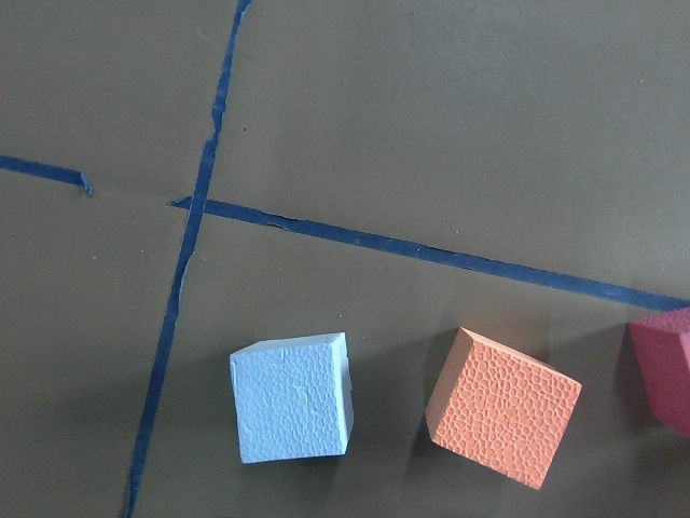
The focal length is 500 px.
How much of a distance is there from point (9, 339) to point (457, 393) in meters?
0.31

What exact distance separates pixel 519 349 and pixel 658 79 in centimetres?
19.3

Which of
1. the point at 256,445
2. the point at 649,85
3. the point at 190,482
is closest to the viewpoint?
the point at 256,445

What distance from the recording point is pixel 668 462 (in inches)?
12.12

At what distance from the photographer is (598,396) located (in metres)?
0.31

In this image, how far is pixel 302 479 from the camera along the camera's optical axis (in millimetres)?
331

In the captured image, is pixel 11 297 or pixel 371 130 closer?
pixel 371 130

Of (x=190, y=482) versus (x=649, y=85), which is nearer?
(x=649, y=85)

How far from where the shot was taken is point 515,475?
10.19 inches

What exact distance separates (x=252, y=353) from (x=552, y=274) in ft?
0.63

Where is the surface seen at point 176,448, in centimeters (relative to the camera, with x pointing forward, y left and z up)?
(34.0, 11.6, -13.0)

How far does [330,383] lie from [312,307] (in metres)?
0.07

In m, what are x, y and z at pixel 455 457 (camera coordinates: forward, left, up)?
(0.322, -0.070, -0.129)

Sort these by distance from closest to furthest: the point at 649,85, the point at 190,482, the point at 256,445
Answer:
the point at 256,445 < the point at 649,85 < the point at 190,482

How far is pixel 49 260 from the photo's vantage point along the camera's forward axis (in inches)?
13.94

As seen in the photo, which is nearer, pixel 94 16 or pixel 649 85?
pixel 649 85

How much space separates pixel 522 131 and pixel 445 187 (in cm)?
6.1

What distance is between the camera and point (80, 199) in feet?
1.16

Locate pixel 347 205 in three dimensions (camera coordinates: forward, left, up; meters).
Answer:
(0.334, -0.001, 0.035)

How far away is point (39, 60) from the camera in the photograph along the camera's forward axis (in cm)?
36.0

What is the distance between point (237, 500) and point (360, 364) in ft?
0.41

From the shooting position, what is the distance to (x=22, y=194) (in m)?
0.36

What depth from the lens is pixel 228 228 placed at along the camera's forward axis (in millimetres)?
342
